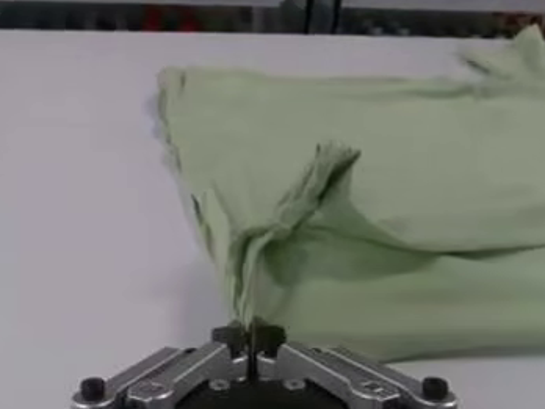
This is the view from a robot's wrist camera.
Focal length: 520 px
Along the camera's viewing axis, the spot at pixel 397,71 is 55 cm out.
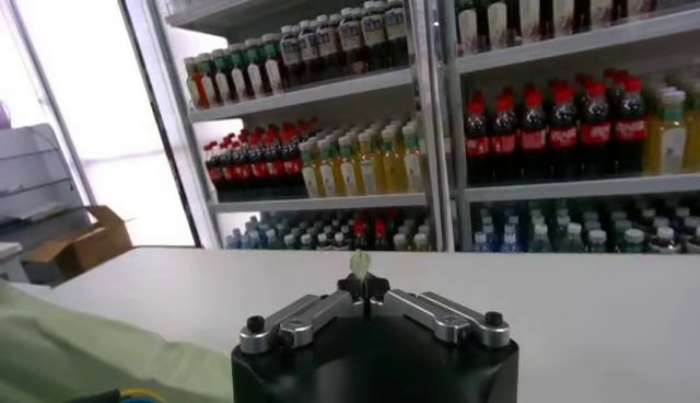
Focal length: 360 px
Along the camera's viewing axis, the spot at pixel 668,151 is 85 cm out.
